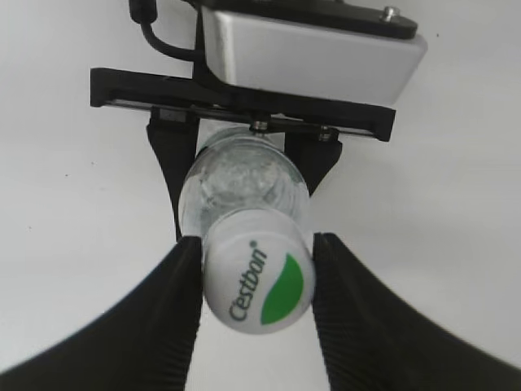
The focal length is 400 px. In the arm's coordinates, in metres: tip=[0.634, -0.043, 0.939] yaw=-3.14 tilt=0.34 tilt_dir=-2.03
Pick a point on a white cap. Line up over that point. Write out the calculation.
White cap: at (259, 277)
Where the gripper would land: (258, 264)
Offset right in the image: about -0.004 m
Offset up in the image: about 0.005 m (as if seen from straight overhead; perspective puts the point's pixel below the landing spot)
Image right, in the arm's axes = (cos(yaw), sin(yaw)) = (cos(-3.14), sin(-3.14)) = (-1.000, -0.002)
Image up, in the arm's axes = (-sin(yaw), cos(yaw)) = (0.002, -1.000)
Move = offset right * image right + offset up * image up = -0.004 * (-1.000, -0.002) + 0.005 * (0.002, -1.000) = (0.004, -0.005) m
Target = tip + move = (0.634, -0.043) + (0.004, -0.005) = (0.638, -0.048) m
Distance to move = sqrt(0.004^2 + (-0.005)^2) = 0.006 m
Already lined up (within 0.02 m)? 0.006 < 0.02, so yes
